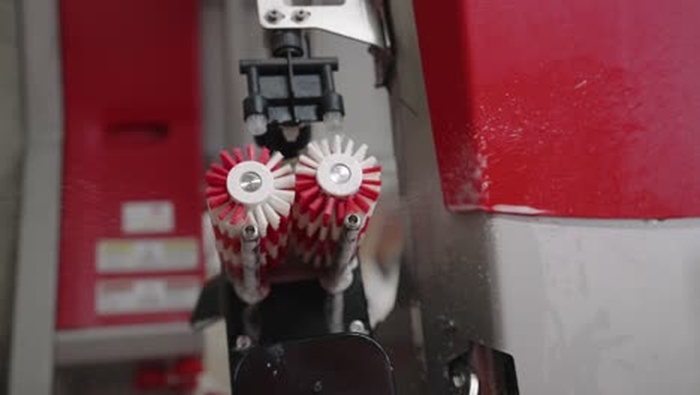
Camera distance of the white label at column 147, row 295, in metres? 1.061 metres
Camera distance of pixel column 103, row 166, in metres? 1.079 metres
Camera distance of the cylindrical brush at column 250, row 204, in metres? 0.603 metres
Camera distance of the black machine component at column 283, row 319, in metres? 0.714 metres
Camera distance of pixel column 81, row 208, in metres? 1.060 metres
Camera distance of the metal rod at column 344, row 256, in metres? 0.669 metres
